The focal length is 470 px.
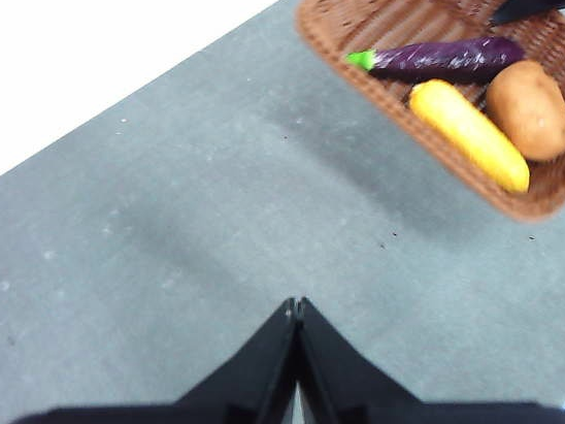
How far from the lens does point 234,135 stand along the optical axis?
75.2 centimetres

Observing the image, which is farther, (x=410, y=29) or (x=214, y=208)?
(x=214, y=208)

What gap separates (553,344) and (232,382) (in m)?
0.525

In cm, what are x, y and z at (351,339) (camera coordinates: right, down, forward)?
(7.8, 14.6, 52.9)

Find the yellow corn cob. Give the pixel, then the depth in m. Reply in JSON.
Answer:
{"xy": [469, 136], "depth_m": 0.420}

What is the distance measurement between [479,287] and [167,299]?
0.381 m

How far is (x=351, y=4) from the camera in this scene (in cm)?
49.2

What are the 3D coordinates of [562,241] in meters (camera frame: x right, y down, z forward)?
(0.343, 0.037, 0.566)

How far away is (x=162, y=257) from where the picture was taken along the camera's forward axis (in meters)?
0.632

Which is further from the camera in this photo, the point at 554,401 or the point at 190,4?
the point at 190,4

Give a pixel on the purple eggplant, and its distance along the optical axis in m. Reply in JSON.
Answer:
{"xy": [443, 60], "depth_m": 0.463}

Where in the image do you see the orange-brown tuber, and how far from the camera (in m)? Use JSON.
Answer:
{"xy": [528, 109], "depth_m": 0.420}

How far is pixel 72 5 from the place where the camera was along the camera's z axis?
68.5 cm

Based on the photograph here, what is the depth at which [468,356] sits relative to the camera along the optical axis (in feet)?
1.648

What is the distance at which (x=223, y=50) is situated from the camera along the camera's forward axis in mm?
888

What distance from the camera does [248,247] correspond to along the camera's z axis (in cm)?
62.3

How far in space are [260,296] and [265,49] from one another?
1.653ft

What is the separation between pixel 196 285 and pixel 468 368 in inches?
13.16

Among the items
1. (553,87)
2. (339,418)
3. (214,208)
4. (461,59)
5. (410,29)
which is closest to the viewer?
(339,418)

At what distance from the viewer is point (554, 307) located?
0.521 meters
